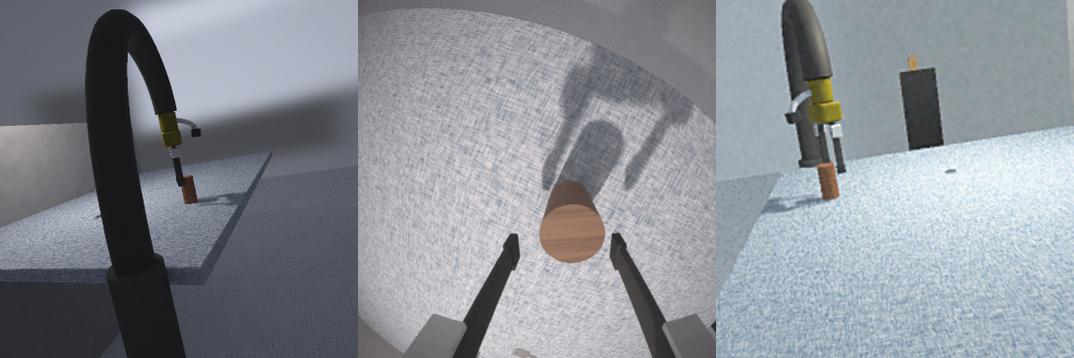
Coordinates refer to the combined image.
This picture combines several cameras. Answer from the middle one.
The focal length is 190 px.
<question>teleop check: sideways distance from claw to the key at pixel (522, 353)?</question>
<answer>left by 7.0 centimeters</answer>
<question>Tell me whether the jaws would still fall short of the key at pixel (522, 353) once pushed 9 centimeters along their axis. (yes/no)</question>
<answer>no</answer>
